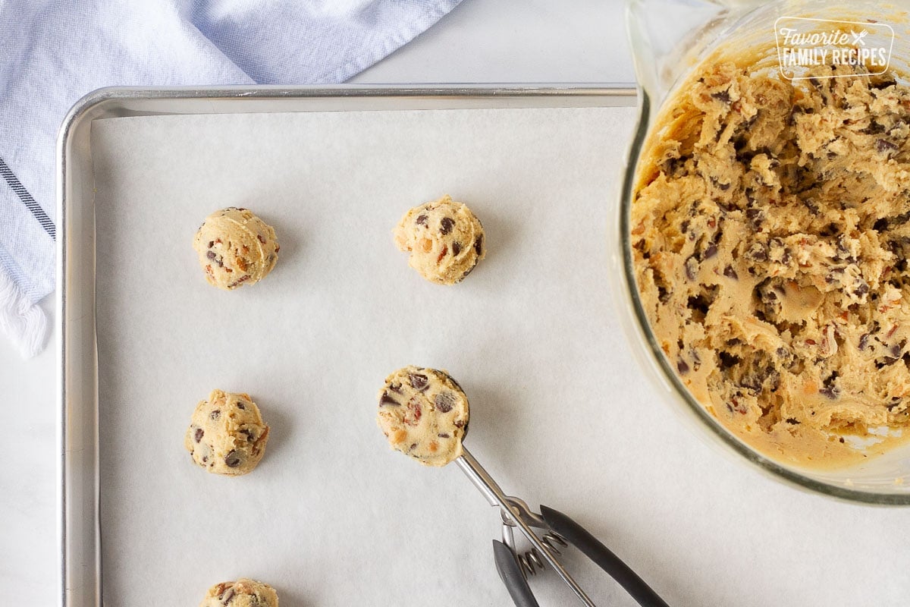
Question: Depth of the cookie dough ball at (423,414) from the viewer (centimetres)? Just the number.
Answer: 42.1

Question: Determine whether the cookie dough ball at (423,414) is narrower than 3 cm. (yes/no)
Answer: No.

